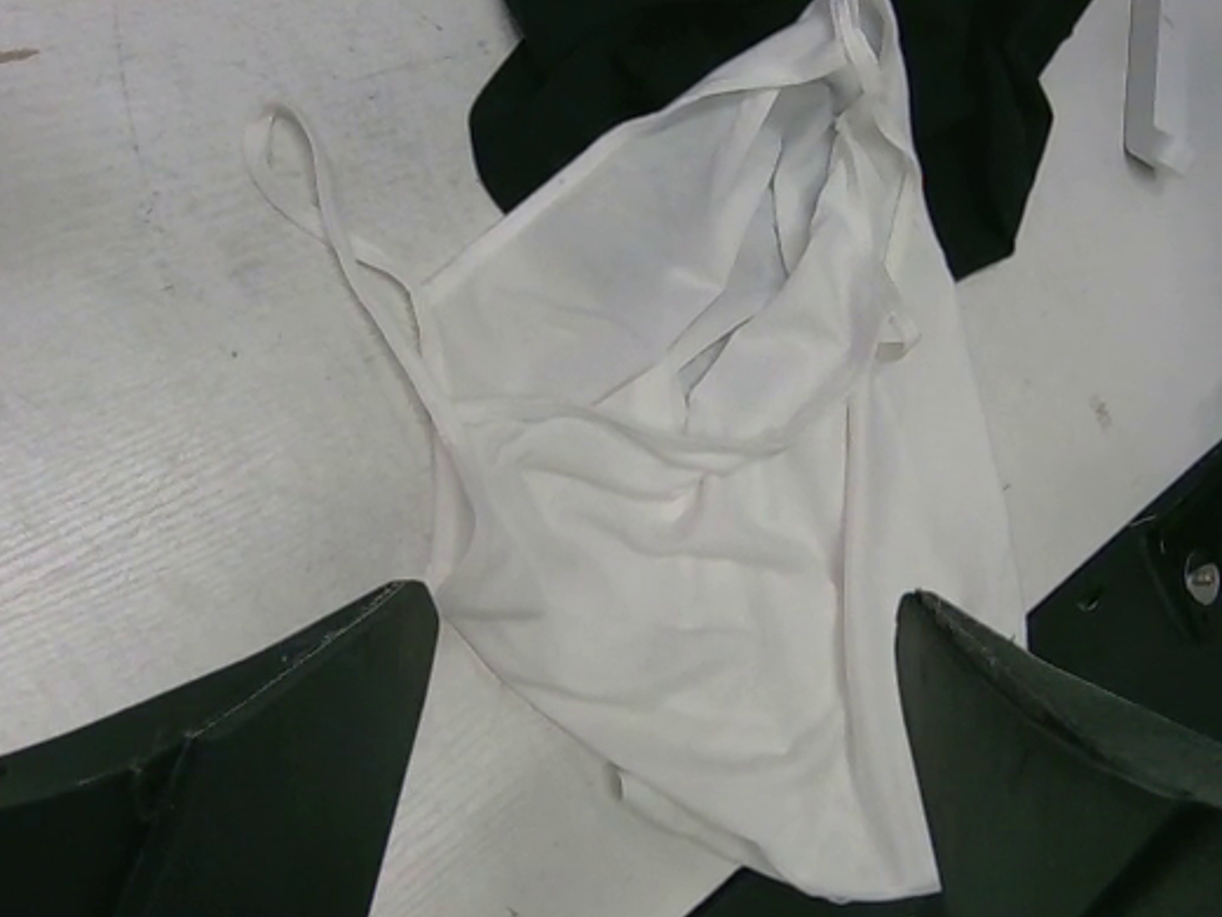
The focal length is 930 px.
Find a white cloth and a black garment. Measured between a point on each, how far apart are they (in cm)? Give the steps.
White cloth: at (688, 374), depth: about 35.8 cm
Black garment: at (627, 12), depth: about 32.9 cm
Difference across the image: about 12.8 cm
Depth difference = 35.8 - 32.9 = 2.9 cm
Straight-line distance = sqrt(difference across the image^2 + depth difference^2) = sqrt(12.8^2 + 2.9^2) = 13.1 cm
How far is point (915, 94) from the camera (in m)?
0.38
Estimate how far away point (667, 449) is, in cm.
33.9
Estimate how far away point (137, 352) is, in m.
0.27
